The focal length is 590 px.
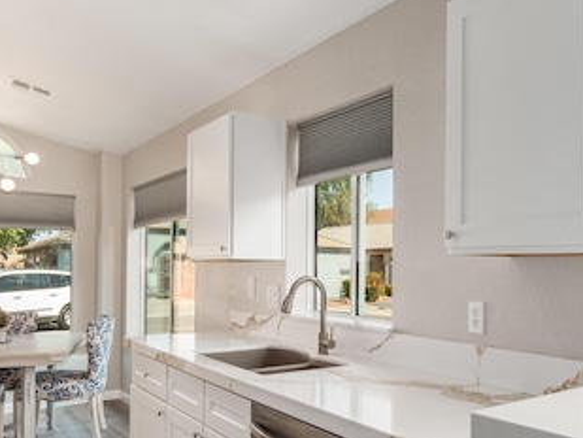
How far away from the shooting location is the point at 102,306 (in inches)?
237

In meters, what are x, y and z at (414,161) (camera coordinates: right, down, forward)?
(0.49, -0.23, 2.29)

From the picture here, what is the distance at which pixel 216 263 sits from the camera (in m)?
4.12

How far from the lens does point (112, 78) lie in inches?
163

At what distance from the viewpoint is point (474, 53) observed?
5.29ft

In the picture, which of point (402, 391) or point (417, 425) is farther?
point (402, 391)

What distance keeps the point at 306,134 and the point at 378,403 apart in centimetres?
179

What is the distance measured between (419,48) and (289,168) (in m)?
1.15

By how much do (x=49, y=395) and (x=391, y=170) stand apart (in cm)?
322

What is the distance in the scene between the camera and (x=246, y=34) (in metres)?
3.08

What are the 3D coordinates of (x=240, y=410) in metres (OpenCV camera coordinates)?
(-0.17, 0.68, 2.08)

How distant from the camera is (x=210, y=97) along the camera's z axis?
4.08 meters

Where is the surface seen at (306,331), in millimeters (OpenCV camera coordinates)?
(85, 562, 2929)

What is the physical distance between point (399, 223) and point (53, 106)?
3.64 meters

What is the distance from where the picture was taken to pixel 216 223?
3256mm

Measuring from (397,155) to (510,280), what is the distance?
0.76m

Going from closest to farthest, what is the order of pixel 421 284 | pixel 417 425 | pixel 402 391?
pixel 417 425 → pixel 402 391 → pixel 421 284

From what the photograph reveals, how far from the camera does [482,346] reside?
6.28 ft

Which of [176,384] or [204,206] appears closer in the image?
[176,384]

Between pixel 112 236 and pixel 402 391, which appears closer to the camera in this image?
pixel 402 391

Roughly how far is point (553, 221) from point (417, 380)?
33.9 inches

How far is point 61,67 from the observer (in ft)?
13.5

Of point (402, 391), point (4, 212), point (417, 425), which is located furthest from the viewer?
point (4, 212)
